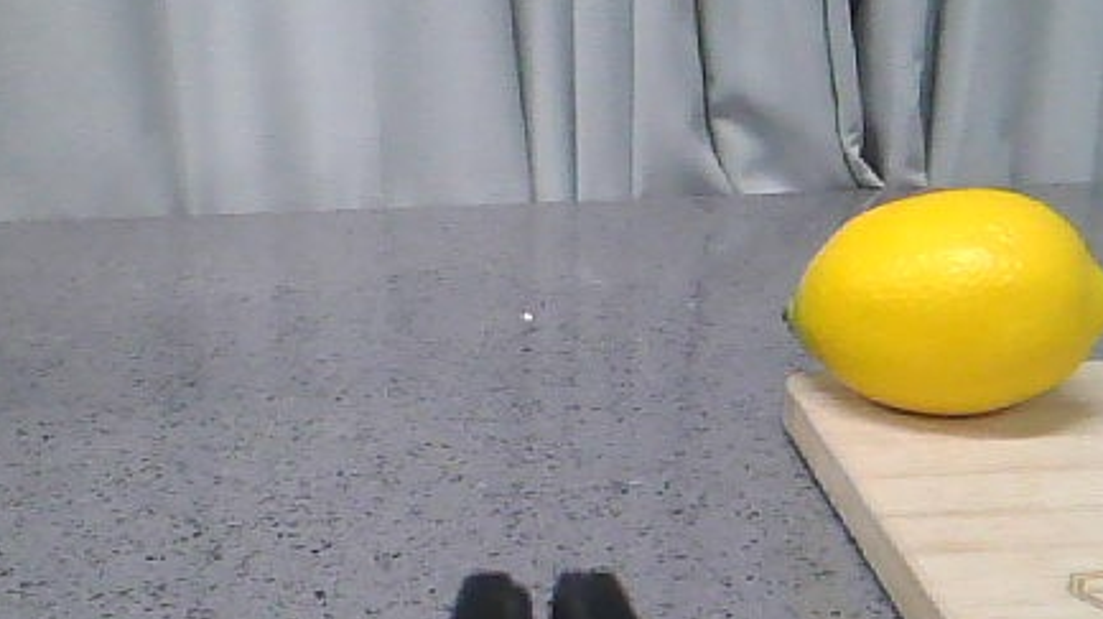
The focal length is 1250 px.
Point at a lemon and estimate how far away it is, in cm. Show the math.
Location: (953, 304)
Opposite edges: (862, 396), (1051, 207)
Size in the image = √((1051 - 862)² + (396 - 207)²) = 267 px
Physical size ≈ 7.5 cm
Depth = focal length · physical size / size in the image = 1250 · 7.5 / 267 = 35.1 cm
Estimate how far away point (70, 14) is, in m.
0.66
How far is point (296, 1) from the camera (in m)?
0.69
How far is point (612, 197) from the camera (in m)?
0.72
